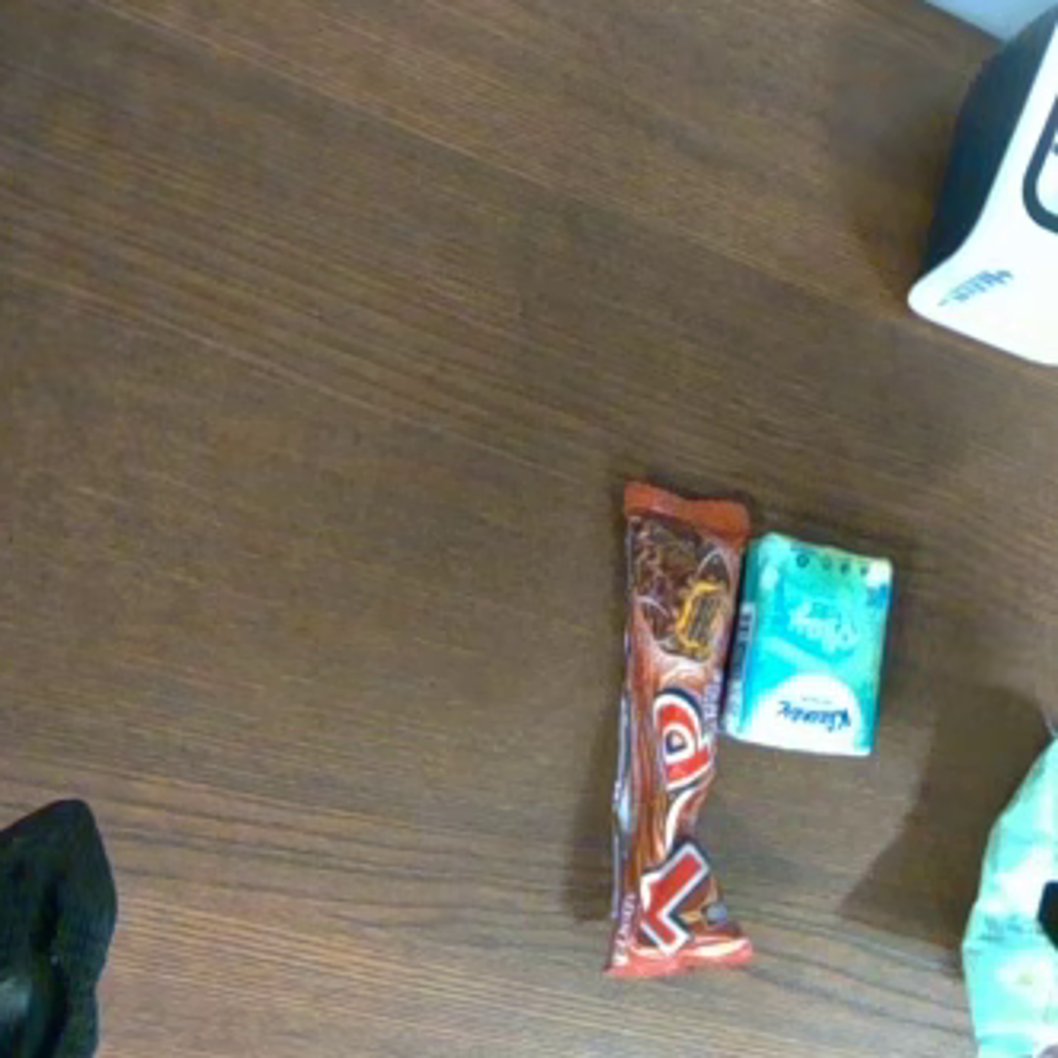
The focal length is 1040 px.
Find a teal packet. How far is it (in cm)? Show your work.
Pixel: (820, 591)
Edges: (794, 746), (822, 551)
Apparent size = sqrt((822 - 794)^2 + (746 - 551)^2) = 197 px
Actual size: about 7.2 cm
Depth = focal length * actual size / apparent size = 1040 * 7.2 / 197 = 38.0 cm
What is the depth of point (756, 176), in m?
0.428
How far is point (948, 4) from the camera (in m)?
0.465
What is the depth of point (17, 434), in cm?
33.8
